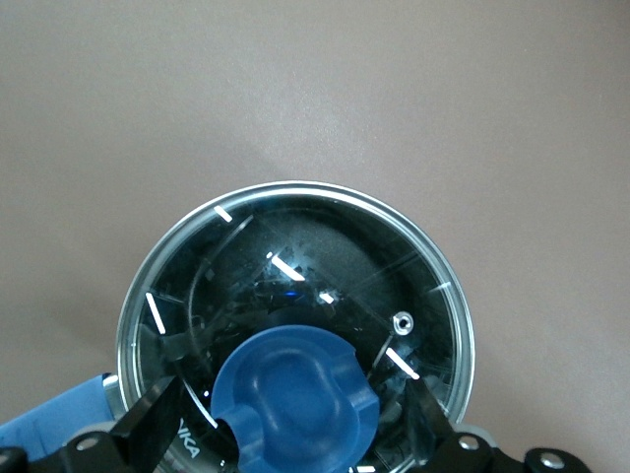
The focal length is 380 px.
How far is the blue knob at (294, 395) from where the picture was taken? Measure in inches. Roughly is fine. Around 6 inches
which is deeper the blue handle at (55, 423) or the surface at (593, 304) The surface at (593, 304)
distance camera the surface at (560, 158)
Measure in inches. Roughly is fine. Around 11 inches
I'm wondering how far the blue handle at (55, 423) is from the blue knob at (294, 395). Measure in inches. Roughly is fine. Around 5 inches
